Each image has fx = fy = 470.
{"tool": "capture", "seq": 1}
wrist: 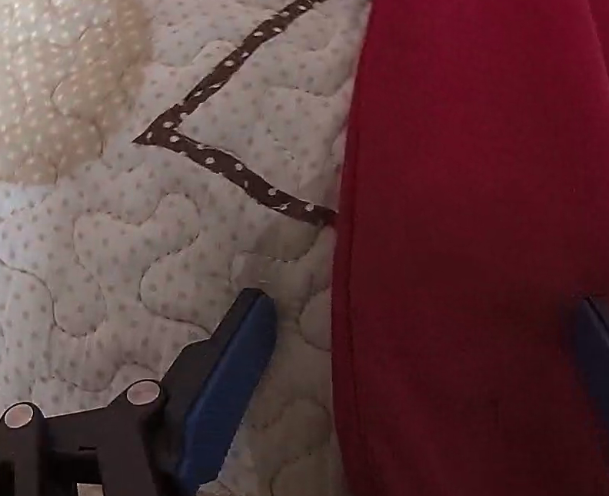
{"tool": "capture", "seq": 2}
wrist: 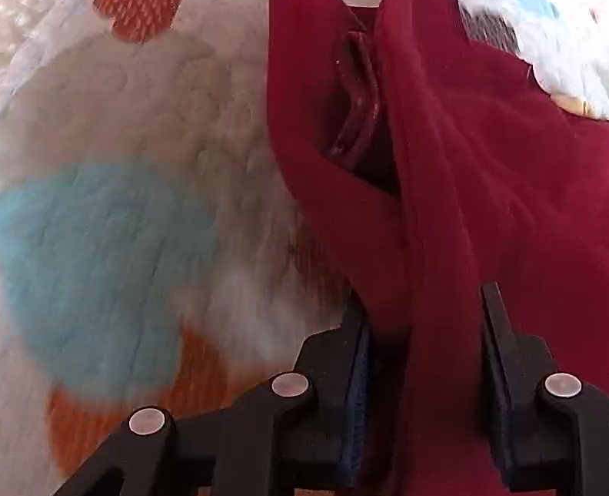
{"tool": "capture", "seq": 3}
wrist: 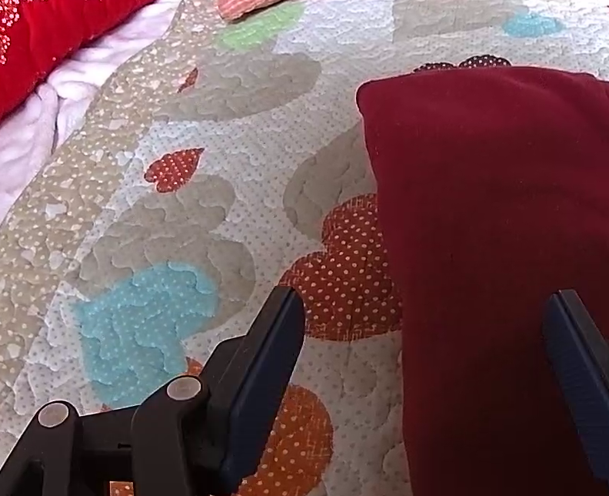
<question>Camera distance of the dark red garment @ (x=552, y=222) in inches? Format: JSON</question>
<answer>{"estimate_in": 5.7}</answer>
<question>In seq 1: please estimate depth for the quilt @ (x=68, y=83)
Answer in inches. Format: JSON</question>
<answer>{"estimate_in": 5.2}</answer>
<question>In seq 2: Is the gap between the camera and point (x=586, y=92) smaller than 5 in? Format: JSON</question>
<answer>{"estimate": false}</answer>
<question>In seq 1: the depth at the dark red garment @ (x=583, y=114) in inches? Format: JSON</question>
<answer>{"estimate_in": 5.1}</answer>
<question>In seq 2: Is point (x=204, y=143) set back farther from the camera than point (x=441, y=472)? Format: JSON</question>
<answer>{"estimate": true}</answer>
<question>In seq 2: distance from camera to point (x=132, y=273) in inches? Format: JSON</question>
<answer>{"estimate_in": 6.6}</answer>
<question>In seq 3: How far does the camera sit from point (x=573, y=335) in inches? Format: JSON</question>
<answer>{"estimate_in": 3.6}</answer>
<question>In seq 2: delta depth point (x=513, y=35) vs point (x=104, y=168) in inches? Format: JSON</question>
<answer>{"estimate_in": 4.7}</answer>
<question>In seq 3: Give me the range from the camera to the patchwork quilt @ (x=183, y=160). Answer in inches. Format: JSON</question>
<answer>{"estimate_in": 12.6}</answer>
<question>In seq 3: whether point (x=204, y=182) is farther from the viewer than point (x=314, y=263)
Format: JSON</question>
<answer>{"estimate": true}</answer>
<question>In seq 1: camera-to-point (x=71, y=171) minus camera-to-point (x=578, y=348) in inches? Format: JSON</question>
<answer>{"estimate_in": 0.9}</answer>
